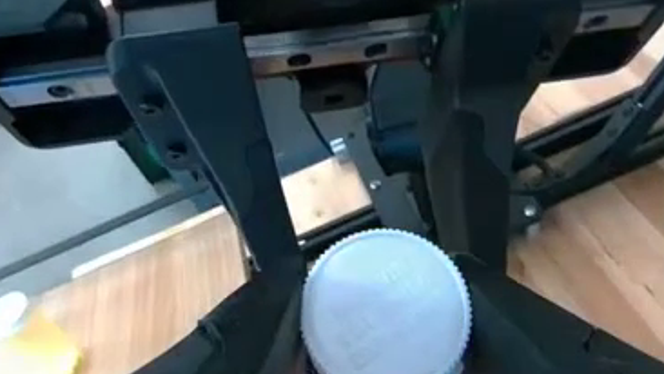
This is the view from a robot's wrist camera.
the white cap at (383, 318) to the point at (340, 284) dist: 0.009 m
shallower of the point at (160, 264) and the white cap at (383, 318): the white cap at (383, 318)
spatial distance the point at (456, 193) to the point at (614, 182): 0.411 m
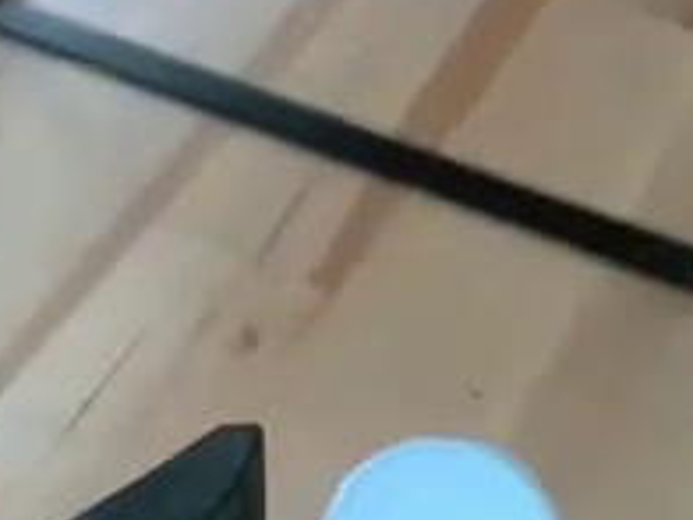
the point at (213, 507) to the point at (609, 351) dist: 0.143 m
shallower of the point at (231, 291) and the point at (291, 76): the point at (231, 291)
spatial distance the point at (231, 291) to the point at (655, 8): 0.130 m
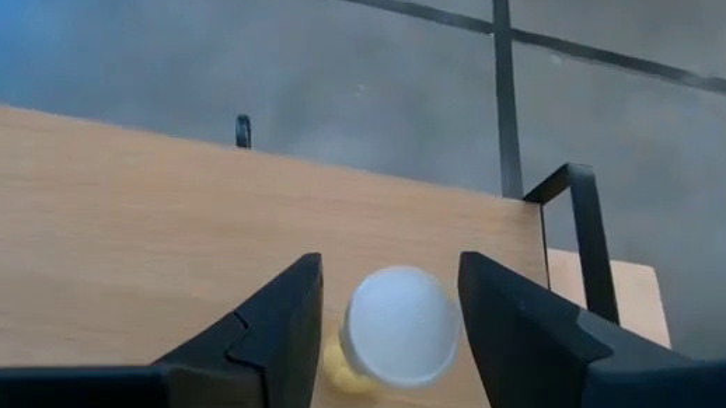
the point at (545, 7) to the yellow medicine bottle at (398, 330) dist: 2.147 m
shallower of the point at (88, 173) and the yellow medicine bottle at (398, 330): the yellow medicine bottle at (398, 330)
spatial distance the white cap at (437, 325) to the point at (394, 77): 1.530 m
